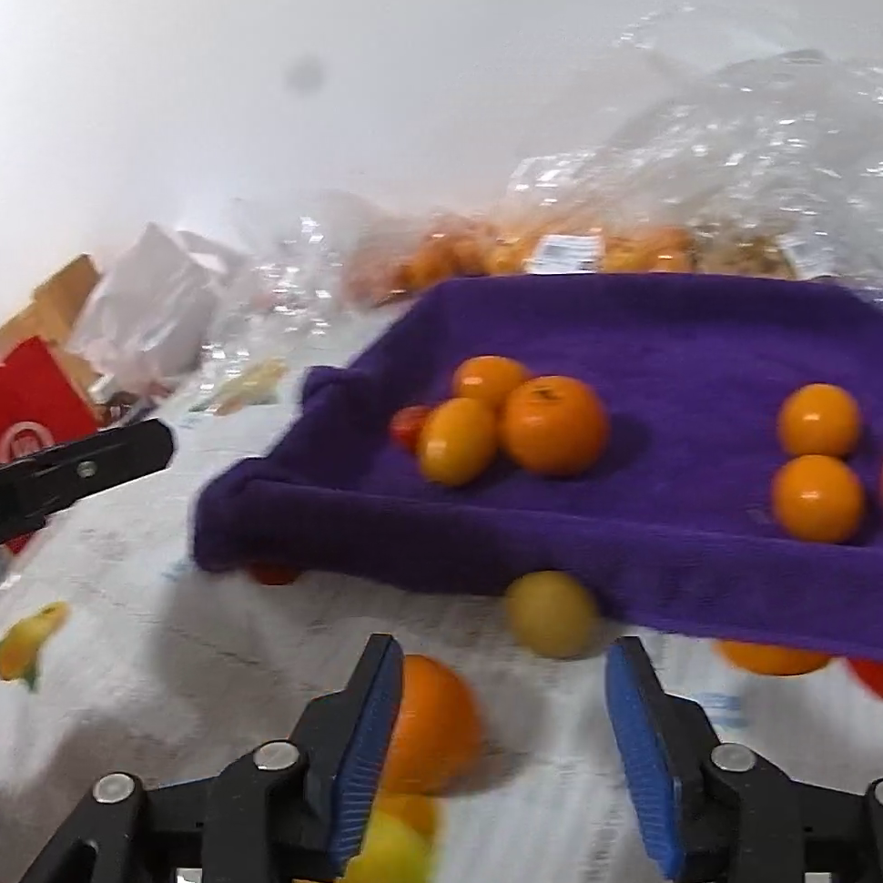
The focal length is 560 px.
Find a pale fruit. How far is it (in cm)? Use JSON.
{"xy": [551, 613], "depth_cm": 16.6}
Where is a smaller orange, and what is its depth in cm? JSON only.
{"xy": [819, 502], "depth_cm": 16.6}
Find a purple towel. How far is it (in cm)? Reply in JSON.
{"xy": [667, 531], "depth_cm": 15.7}
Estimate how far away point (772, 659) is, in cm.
15.8
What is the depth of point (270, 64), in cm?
41.6
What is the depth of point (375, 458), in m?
0.273
